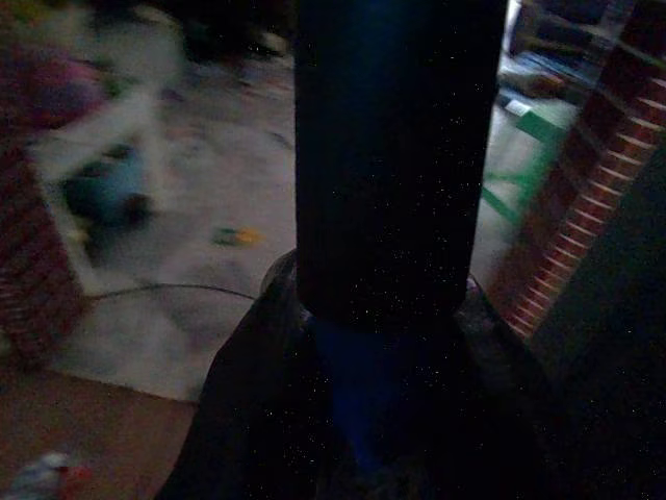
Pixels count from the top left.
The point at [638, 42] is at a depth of 43.1 cm.
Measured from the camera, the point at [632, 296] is 51.7 cm away.
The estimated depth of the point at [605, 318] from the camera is 55.3 cm.
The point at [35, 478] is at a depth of 70.9 cm.
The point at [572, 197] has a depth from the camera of 49.8 cm.
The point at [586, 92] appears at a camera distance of 51.4 cm.
